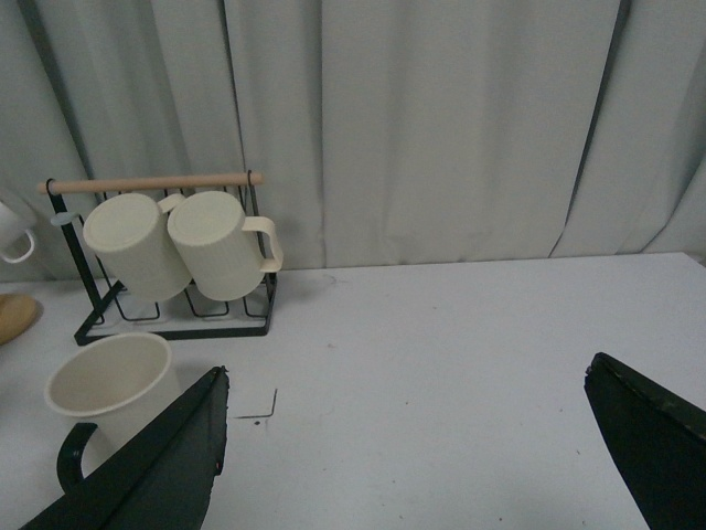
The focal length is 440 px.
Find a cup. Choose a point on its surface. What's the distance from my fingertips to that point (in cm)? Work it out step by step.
Where the fingertips would meet: pixel (387, 369), depth ~ 10.0 cm
Cup: pixel (212, 232), depth ~ 42.0 cm
Ahead = object depth - fingertip depth = 42.0 - 10.0 = 32.0 cm
Right of the fingertips ~ -14.3 cm
Down from the fingertips ~ -5.9 cm
Straight-line distance = sqrt(ahead**2 + right**2 + down**2) = sqrt(32.0**2 + (-14.3)**2 + (-5.9)**2) = 35.5 cm
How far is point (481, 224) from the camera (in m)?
0.608
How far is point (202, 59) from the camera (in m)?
0.456
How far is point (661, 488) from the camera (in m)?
0.079
